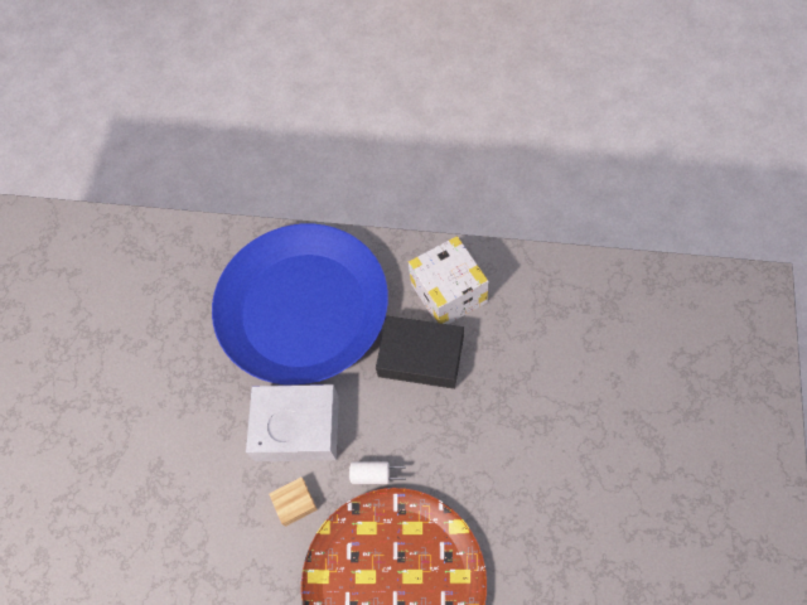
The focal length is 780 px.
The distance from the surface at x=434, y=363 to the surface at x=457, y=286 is 9.4 cm.
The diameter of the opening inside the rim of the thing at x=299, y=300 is 21.5 cm.
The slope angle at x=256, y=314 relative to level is 0 degrees.
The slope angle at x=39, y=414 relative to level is 0 degrees.
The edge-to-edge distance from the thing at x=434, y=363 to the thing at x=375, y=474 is 10.3 cm.
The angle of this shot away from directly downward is 25 degrees.
